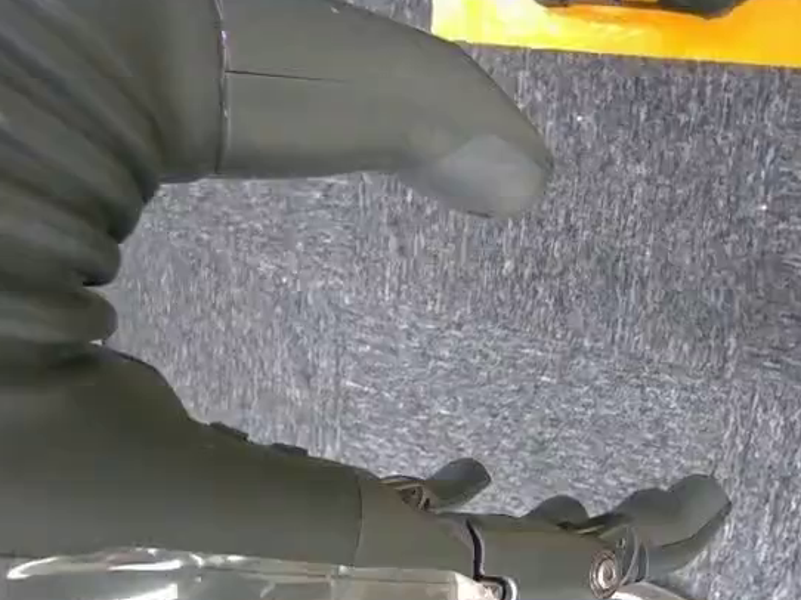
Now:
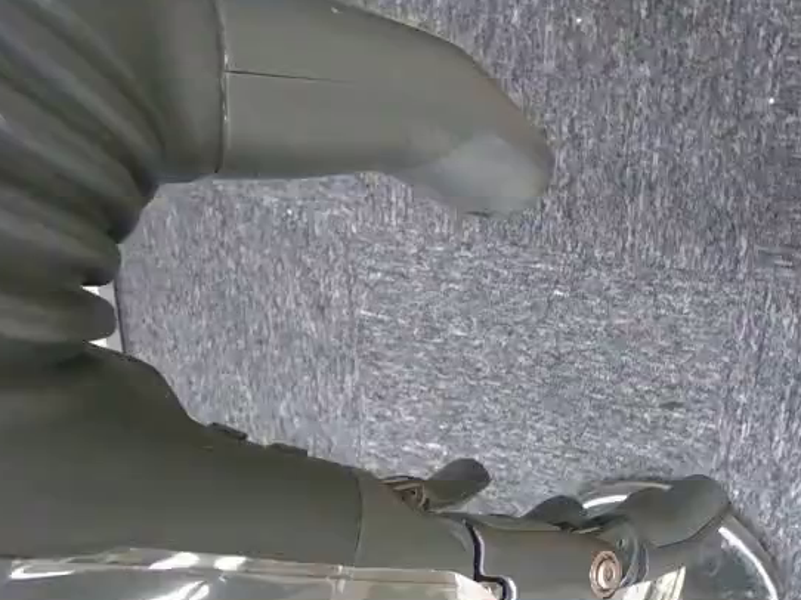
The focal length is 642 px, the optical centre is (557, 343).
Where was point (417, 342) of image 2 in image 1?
[401, 417]
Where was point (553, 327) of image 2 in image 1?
[539, 412]
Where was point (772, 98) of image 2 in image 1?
[764, 205]
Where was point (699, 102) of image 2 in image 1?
[693, 204]
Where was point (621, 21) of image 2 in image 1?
[621, 122]
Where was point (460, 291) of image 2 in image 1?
[448, 370]
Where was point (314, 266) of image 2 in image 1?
[303, 334]
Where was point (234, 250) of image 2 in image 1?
[225, 312]
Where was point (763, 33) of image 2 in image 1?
[757, 143]
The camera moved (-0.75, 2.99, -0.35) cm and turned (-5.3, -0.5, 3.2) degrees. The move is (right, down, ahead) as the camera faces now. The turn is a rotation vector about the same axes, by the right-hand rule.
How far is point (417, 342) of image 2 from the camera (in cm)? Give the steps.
Match in image 1: (401, 417)
Lens distortion: small
Without the rotation = (401, 417) rotated by (5.3, 0.5, -3.2) degrees = (411, 366)
Disparity in y = 366 - 342 = 24 px
Pixels from centre = 366 - 343 = 23 px
Depth = (focal length * move down - pixels from centre * move ahead) / disparity = (642 * 2.99 - 23 * (-0.35)) / 24 = (1919.58 - (-8.05)) / 24 = 1927.63 / 24 = 80.3 cm
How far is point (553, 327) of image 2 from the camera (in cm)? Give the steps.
Match in image 1: (539, 412)
Lens distortion: small
Without the rotation = (539, 412) rotated by (5.3, 0.5, -3.2) degrees = (547, 353)
Disparity in y = 353 - 327 = 26 px
Pixels from centre = 353 - 343 = 10 px
Depth = (focal length * move down - pixels from centre * move ahead) / disparity = (642 * 2.99 - 10 * (-0.35)) / 26 = (1919.58 - (-3.5)) / 26 = 1923.08 / 26 = 74.0 cm
